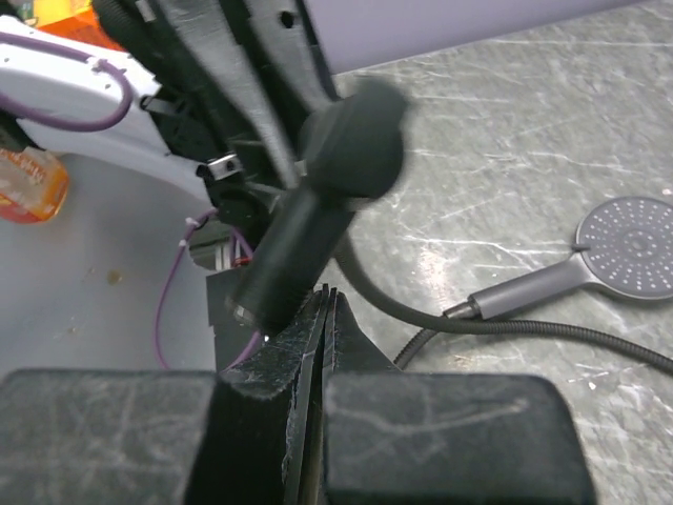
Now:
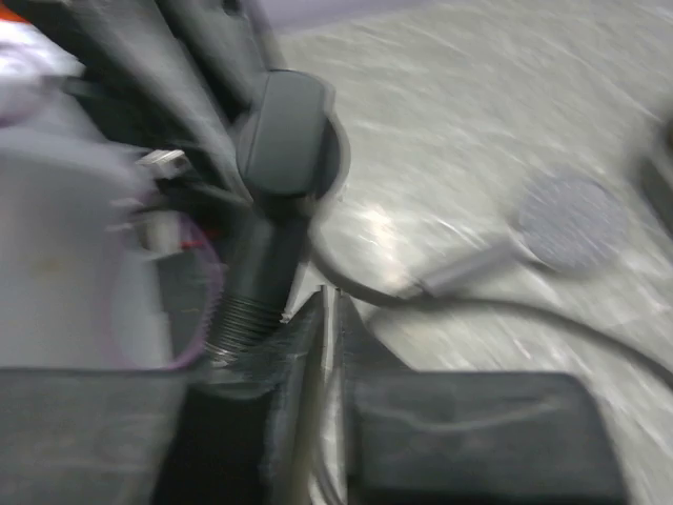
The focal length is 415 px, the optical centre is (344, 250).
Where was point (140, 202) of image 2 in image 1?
[197, 222]
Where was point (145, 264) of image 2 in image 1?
[197, 280]
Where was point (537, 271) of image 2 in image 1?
[600, 295]
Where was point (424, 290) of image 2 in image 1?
[472, 310]
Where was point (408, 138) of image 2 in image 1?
[457, 162]
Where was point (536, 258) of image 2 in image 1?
[597, 279]
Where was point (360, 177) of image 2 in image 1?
[408, 199]
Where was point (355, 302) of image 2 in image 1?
[401, 322]
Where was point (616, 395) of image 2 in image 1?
out of view
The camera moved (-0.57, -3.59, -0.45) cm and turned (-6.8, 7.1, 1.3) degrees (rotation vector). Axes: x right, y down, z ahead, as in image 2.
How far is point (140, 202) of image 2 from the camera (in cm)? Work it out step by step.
In image 1: (197, 222)
Lens distortion: small
With the camera's turn undone = (197, 222) rotated by (6.8, -7.1, -1.3) degrees = (132, 173)
Parallax in y = 173 − 202 = -29 px
Pixels from centre = 173 − 250 = -77 px
Depth = (focal length × move down − pixels from centre × move ahead) / parallax = (415 × (-3.59) − (-77) × (-0.45)) / (-29) = (-1489.85 − 34.65) / (-29) = -1524.5 / (-29) = 52.6 cm
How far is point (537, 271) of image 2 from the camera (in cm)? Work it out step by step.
In image 1: (600, 295)
Lens distortion: small
With the camera's turn undone = (600, 295) rotated by (6.8, -7.1, -1.3) degrees = (533, 239)
Parallax in y = 239 − 271 = -32 px
Pixels from centre = 239 − 250 = -11 px
Depth = (focal length × move down − pixels from centre × move ahead) / parallax = (415 × (-3.59) − (-11) × (-0.45)) / (-32) = (-1489.85 − 4.95) / (-32) = -1494.8 / (-32) = 46.7 cm
